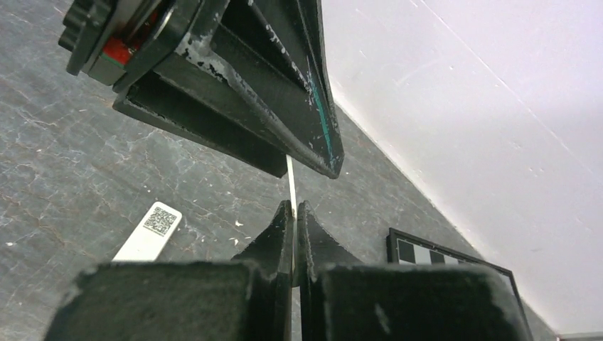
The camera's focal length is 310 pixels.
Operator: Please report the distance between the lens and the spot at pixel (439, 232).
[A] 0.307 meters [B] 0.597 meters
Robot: B
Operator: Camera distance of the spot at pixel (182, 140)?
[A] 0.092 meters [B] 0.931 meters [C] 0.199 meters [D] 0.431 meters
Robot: D
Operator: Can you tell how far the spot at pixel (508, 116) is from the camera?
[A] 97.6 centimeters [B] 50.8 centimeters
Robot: B
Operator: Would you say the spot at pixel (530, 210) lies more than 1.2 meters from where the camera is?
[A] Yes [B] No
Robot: B
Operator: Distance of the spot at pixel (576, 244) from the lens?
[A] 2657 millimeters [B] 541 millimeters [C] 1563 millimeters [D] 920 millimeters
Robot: B
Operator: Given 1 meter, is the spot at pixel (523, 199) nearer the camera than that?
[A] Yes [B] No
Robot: A
